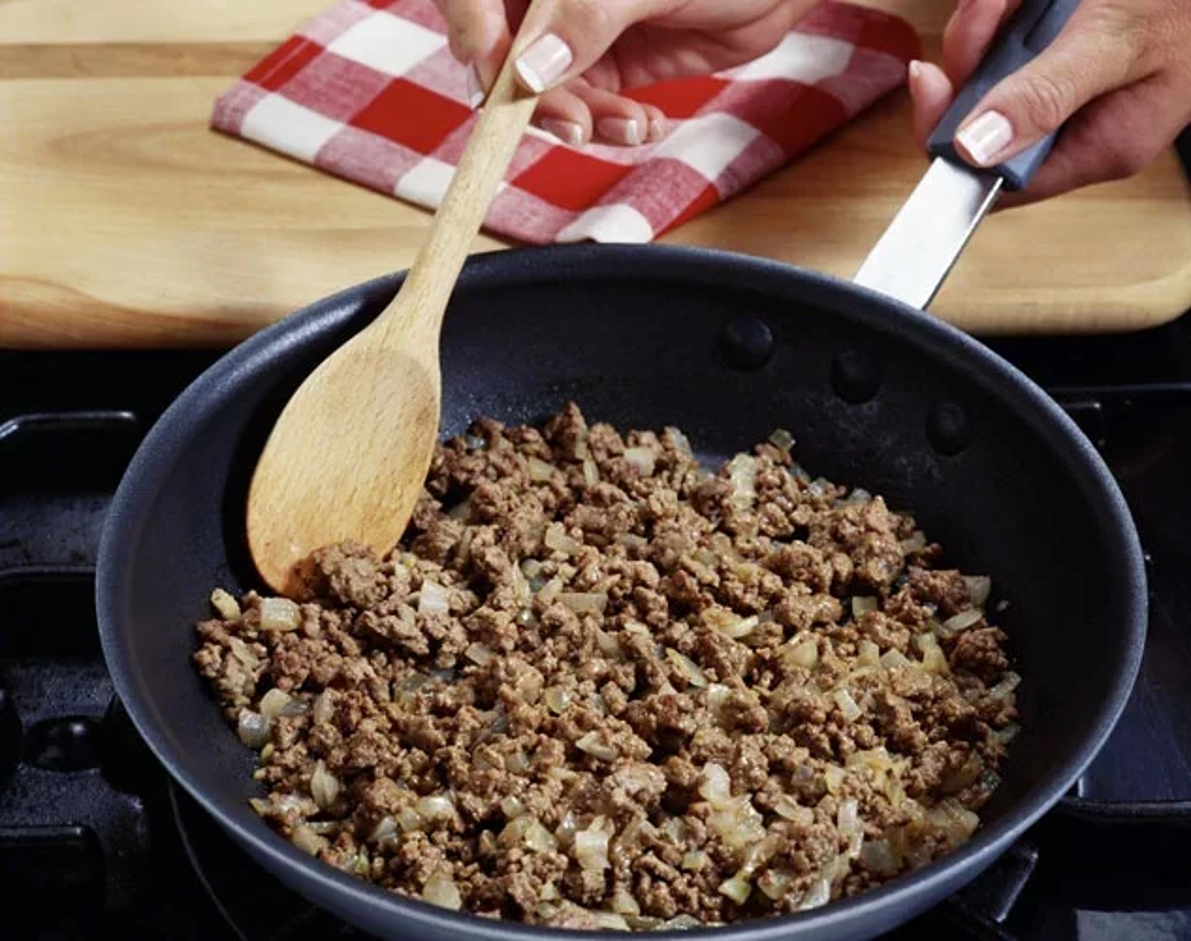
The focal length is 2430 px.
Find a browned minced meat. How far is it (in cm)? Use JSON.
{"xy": [625, 687], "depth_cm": 64.8}
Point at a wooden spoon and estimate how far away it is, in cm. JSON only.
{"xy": [379, 384], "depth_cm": 67.9}
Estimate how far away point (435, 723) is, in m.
0.63
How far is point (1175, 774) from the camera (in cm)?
66.8
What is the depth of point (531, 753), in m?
0.62
